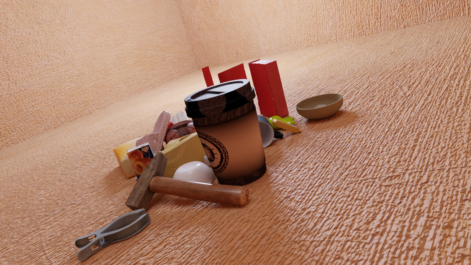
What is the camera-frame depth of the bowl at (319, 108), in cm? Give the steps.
Edge pixels: (297, 112), (343, 100)
True size across the view ≈ 15.4 cm
Size in the image = √((343 − 297)² + (112 − 100)²) = 48 px
Focal length ≈ 340 px
Distance from the camera = focal length × true size ÷ size in the image = 340 × 15.4 ÷ 48 = 109.1 cm
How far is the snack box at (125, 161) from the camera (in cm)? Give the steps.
Edge pixels: (127, 141), (127, 178)
True size across the view ≈ 12.9 cm
Size in the image = 178 − 141 = 37 px
Distance from the camera = focal length × true size ÷ size in the image = 340 × 12.9 ÷ 37 = 118.5 cm
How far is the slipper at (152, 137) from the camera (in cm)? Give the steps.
Edge pixels: (167, 111), (136, 146)
True size across the view ≈ 14.5 cm
Size in the image = √((167 − 136)² + (146 − 111)²) = 47 px
Distance from the camera = focal length × true size ÷ size in the image = 340 × 14.5 ÷ 47 = 104.9 cm
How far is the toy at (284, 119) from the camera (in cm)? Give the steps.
Edge pixels: (270, 124), (293, 117)
True size across the view ≈ 8.0 cm
Size in the image = √((293 − 270)² + (124 − 117)²) = 24 px
Distance from the camera = focal length × true size ÷ size in the image = 340 × 8.0 ÷ 24 = 113.3 cm
